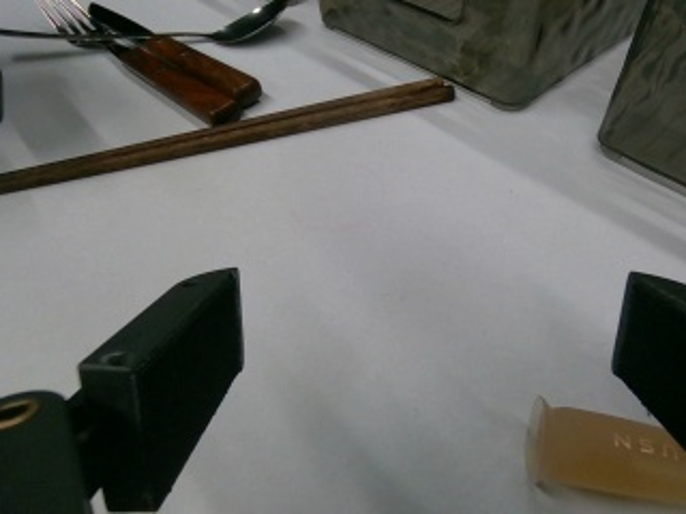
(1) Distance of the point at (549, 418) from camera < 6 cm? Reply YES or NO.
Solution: NO.
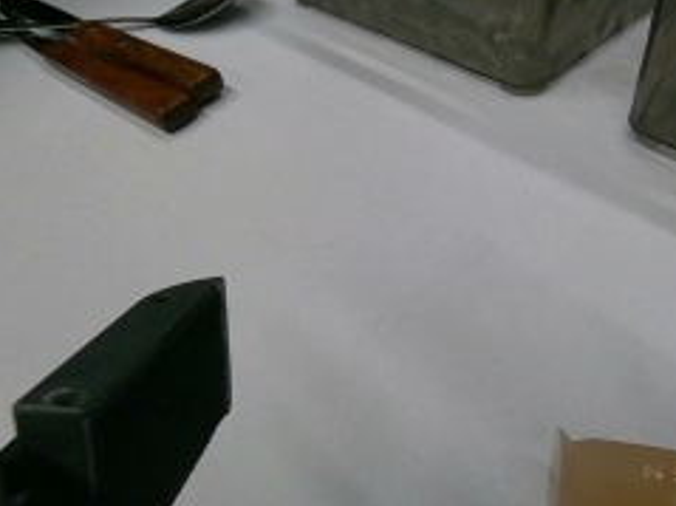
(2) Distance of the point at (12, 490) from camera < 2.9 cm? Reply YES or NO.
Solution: NO.
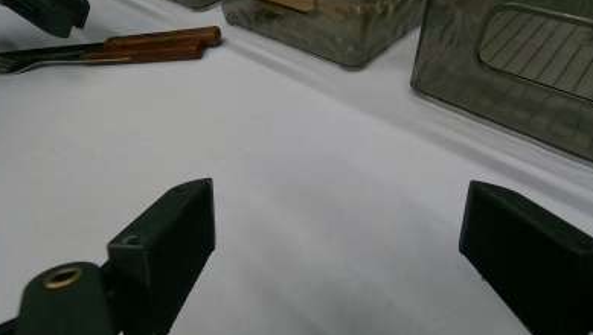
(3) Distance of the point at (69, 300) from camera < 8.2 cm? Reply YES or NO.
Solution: YES.
